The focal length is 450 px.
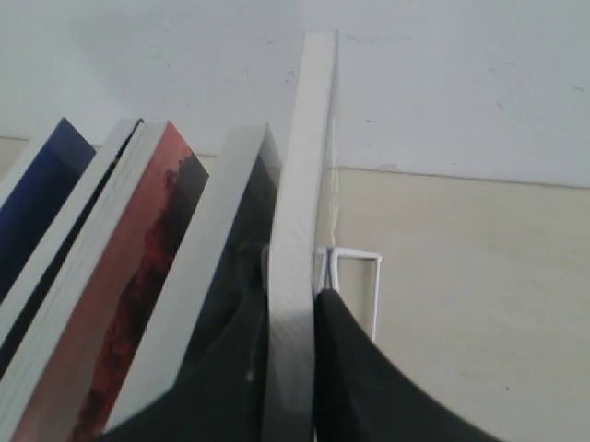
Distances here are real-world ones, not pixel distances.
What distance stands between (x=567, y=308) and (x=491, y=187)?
117mm

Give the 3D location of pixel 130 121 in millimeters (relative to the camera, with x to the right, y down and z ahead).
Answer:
(-82, -41, 230)

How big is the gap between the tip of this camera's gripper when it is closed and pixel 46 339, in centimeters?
9.7

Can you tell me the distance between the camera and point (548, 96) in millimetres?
318

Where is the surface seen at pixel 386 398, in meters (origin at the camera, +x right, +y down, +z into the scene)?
(0.015, 0.031, 0.072)

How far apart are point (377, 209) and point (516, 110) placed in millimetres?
138

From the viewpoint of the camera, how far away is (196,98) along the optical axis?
1.392ft

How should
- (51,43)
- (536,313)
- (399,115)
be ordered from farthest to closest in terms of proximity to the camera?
(51,43)
(399,115)
(536,313)

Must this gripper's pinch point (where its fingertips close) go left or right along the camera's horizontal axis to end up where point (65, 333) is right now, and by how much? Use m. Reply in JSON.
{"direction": "left", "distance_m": 0.081}

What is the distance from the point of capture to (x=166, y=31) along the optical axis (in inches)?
14.48

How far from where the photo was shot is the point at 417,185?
1.379 feet

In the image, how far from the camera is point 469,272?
36.1 cm

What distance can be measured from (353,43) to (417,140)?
108 mm

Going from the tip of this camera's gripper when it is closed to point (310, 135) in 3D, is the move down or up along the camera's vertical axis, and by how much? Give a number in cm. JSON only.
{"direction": "up", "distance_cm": 4.9}

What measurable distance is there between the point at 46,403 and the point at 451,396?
0.255m

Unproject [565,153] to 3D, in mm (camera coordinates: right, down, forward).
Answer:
(211, -38, 357)

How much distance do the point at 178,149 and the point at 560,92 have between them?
258 mm

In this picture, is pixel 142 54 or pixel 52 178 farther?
pixel 142 54

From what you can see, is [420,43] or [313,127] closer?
[313,127]

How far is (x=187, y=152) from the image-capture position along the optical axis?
0.799ft

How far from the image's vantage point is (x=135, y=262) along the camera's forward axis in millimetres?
202

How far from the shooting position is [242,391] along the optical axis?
0.237 ft

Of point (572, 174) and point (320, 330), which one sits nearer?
point (320, 330)

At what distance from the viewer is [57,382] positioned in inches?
6.35

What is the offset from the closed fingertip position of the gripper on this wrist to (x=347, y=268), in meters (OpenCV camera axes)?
(0.046, 0.025, 0.267)

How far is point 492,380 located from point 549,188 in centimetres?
17.4

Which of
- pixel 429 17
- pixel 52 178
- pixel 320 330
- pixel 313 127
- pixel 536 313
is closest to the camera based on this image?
pixel 320 330
